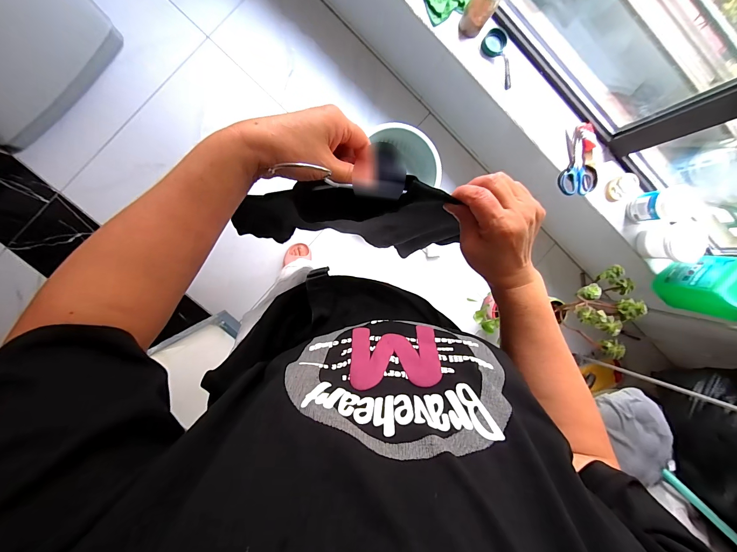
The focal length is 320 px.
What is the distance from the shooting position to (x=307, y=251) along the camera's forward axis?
1231mm

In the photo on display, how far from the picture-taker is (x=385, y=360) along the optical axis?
0.837 feet

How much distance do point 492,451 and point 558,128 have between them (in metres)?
1.18

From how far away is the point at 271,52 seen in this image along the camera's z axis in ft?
3.86

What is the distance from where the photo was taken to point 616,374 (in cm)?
144.8

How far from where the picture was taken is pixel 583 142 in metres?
1.03

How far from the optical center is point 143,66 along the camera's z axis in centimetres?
120.2

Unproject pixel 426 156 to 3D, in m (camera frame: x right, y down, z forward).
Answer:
(0.215, -0.443, 1.169)

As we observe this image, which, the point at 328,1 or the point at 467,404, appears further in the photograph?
the point at 328,1

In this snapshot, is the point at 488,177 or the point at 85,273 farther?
the point at 488,177

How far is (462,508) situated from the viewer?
0.485 ft

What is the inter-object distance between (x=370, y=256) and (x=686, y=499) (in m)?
1.30

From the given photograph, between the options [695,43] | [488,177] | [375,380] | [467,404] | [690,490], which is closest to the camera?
[467,404]

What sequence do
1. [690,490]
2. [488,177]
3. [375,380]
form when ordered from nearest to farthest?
[375,380] < [488,177] < [690,490]

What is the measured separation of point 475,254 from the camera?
0.32m

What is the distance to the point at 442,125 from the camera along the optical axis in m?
1.29

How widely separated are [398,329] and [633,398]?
3.693 feet

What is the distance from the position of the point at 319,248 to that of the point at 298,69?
67.8cm

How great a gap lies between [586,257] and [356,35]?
1280mm

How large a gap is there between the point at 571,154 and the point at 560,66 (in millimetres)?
287

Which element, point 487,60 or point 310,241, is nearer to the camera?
point 487,60

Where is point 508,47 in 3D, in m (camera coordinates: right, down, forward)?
(0.426, -0.694, 0.956)

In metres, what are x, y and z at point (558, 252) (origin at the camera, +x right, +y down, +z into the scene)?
(0.834, -0.103, 1.380)
